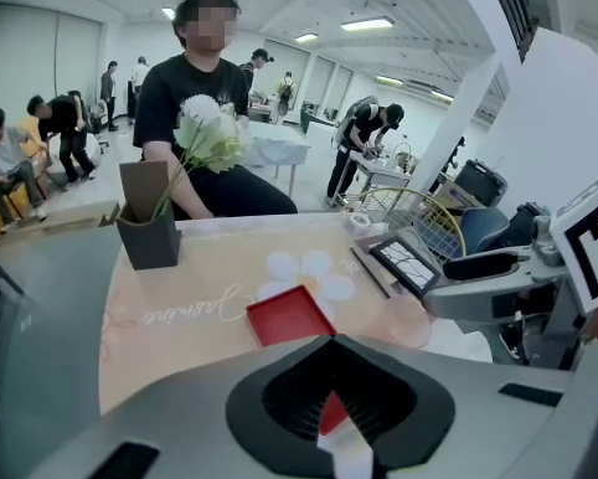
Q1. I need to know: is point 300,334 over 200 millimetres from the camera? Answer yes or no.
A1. yes

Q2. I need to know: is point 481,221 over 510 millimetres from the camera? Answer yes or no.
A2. yes

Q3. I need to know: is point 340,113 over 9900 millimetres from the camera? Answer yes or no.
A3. no

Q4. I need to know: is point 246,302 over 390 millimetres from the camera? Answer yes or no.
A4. no

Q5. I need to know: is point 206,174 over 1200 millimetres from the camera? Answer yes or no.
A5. no

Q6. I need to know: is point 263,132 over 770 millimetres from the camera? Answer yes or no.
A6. yes

